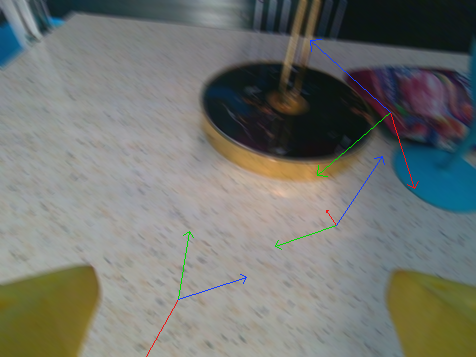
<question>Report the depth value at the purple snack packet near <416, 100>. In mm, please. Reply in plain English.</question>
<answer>276 mm or so.</answer>
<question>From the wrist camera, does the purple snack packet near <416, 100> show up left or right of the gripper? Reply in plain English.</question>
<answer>The answer is right.</answer>
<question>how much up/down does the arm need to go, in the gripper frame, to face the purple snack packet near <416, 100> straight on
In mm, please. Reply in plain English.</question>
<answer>14 mm up in the tool frame.</answer>
